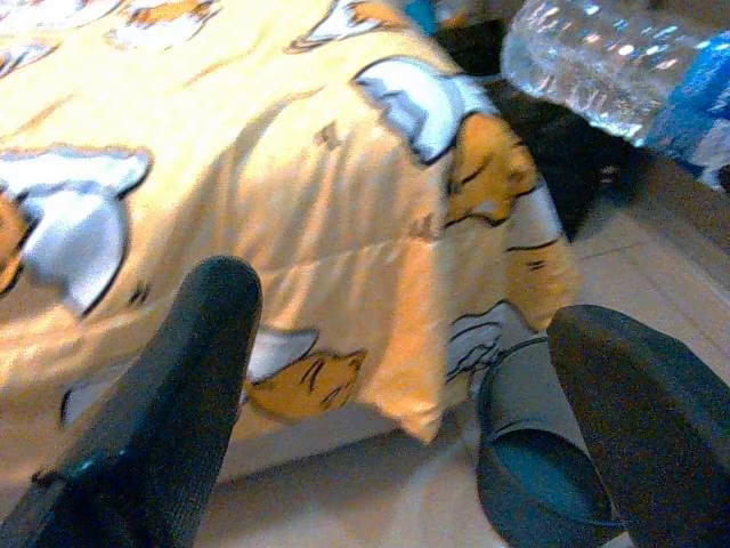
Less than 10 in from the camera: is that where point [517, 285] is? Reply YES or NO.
NO

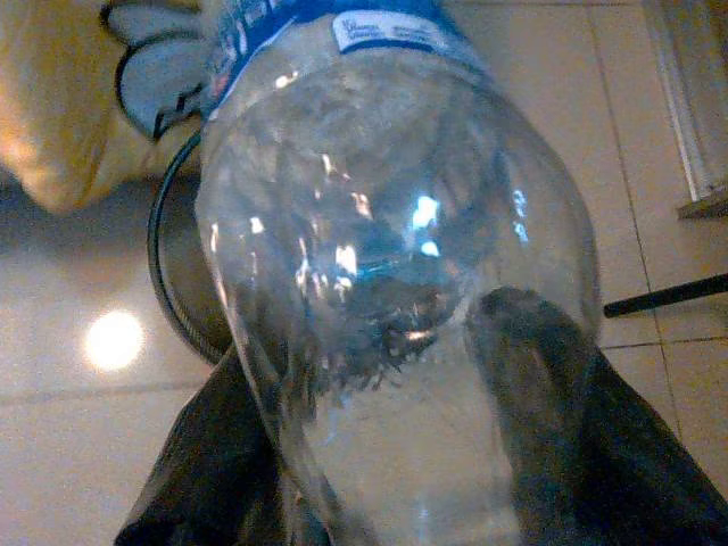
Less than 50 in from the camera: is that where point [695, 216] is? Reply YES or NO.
YES

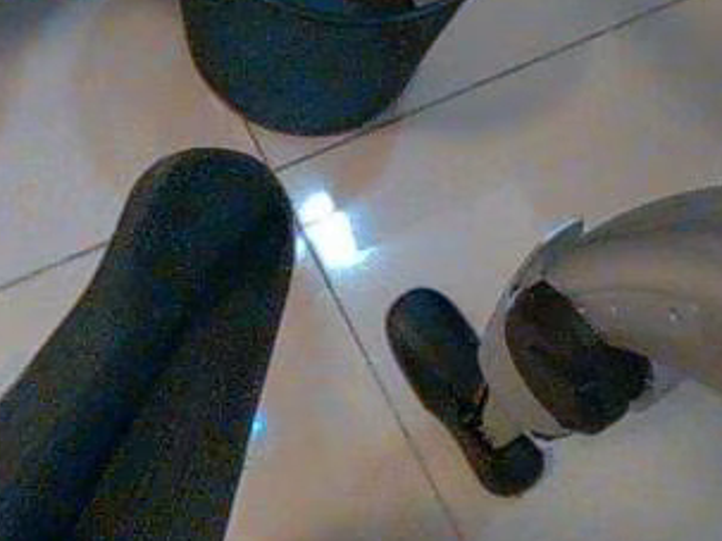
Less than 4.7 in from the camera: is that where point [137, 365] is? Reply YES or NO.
YES

